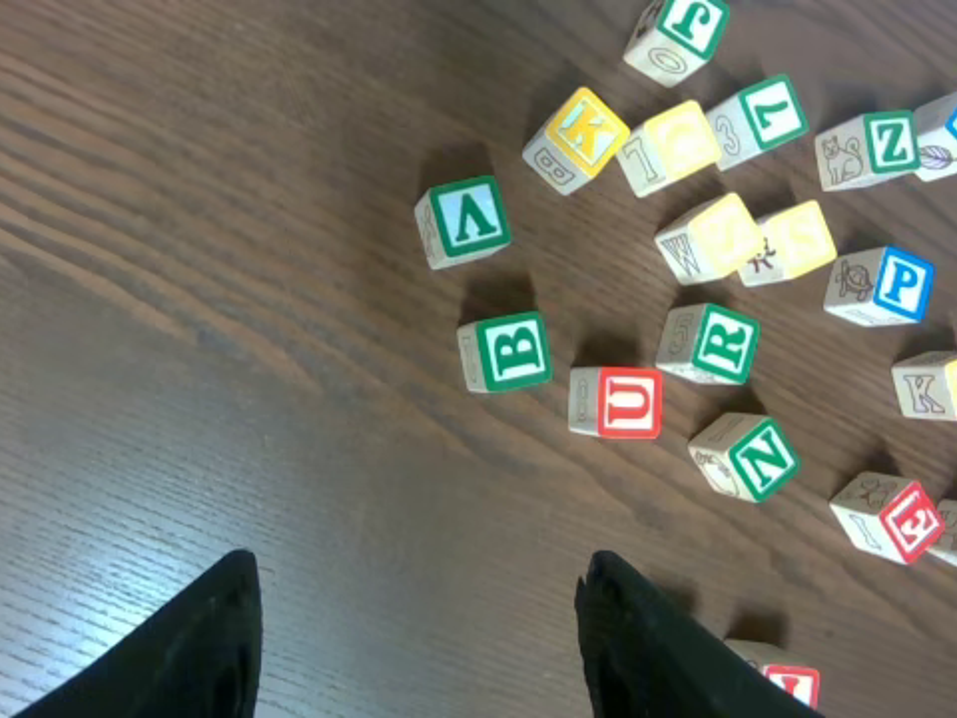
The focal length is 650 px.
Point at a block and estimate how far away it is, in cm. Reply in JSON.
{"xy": [573, 148], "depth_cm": 27.9}
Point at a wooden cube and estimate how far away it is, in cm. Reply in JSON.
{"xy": [740, 449], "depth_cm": 29.1}
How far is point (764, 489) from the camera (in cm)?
29.2
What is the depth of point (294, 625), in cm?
28.1
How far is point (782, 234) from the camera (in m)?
0.298
